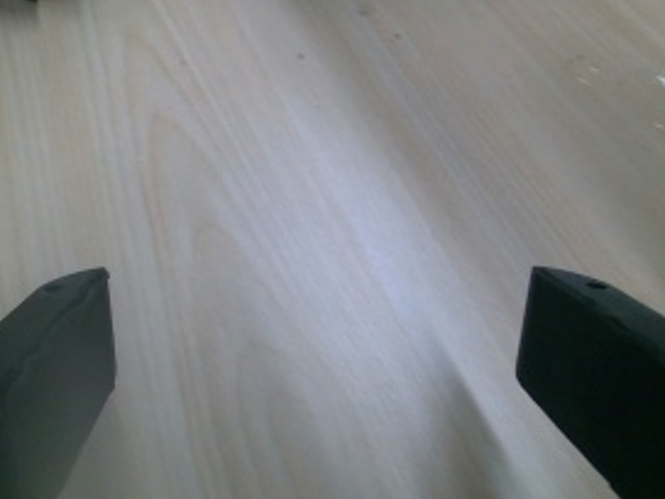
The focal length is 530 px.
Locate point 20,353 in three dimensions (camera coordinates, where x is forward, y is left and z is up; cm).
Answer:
(6.1, 3.9, -1.3)

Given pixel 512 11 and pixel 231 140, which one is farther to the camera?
pixel 512 11

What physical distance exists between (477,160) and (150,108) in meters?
0.10

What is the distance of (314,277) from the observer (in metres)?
0.14

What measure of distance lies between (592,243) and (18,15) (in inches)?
8.11

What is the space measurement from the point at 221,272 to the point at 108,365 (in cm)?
5.3

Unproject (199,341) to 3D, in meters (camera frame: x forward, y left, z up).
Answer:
(0.129, 0.033, -0.023)

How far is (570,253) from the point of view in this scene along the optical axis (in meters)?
0.15

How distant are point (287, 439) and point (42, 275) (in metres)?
0.08

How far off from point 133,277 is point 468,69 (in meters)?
0.12

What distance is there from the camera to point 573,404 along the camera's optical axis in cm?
8.7

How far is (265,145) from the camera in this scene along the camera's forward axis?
16.0cm

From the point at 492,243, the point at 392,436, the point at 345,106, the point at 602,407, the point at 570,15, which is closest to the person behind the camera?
the point at 602,407

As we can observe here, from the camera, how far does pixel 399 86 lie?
0.17 metres

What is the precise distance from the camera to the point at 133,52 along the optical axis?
17.7 cm

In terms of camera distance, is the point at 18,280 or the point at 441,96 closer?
the point at 18,280

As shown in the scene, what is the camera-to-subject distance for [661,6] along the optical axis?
19.5 centimetres

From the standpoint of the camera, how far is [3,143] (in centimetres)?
15.7

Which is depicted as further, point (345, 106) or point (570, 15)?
point (570, 15)

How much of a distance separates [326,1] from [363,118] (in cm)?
5.6

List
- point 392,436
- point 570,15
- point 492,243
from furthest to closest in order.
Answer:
1. point 570,15
2. point 492,243
3. point 392,436

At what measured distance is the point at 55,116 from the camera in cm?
16.3

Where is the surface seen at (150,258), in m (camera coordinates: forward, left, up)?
(0.140, 0.050, -0.002)
